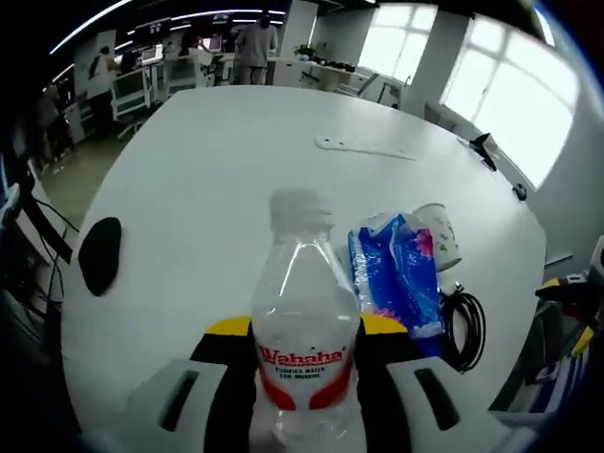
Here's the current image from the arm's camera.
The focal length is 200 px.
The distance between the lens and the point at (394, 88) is 220.9 centimetres.
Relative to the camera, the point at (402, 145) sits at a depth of 52.5 centimetres.
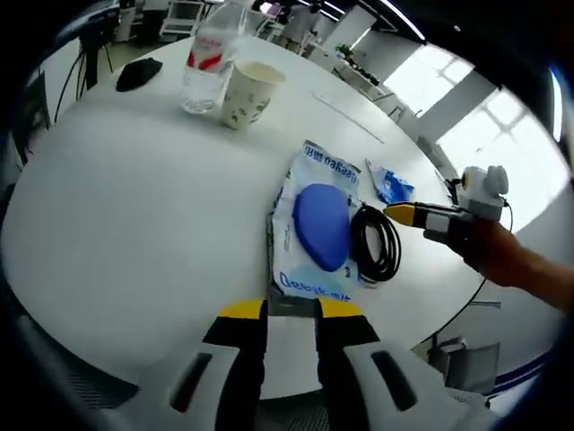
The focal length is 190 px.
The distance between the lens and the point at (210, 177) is 17.4 centimetres.
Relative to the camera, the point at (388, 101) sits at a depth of 293.4 centimetres.
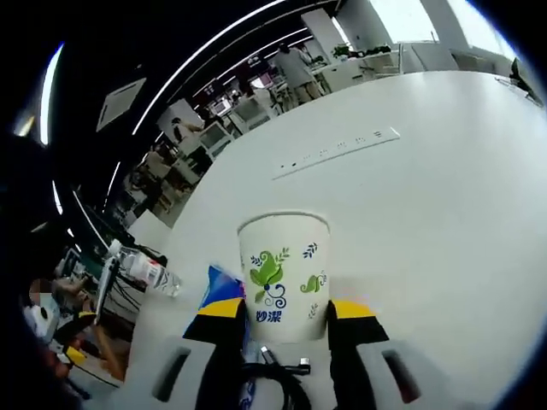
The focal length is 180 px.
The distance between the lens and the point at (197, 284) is 31.2 centimetres.
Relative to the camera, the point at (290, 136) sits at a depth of 55.0 centimetres.
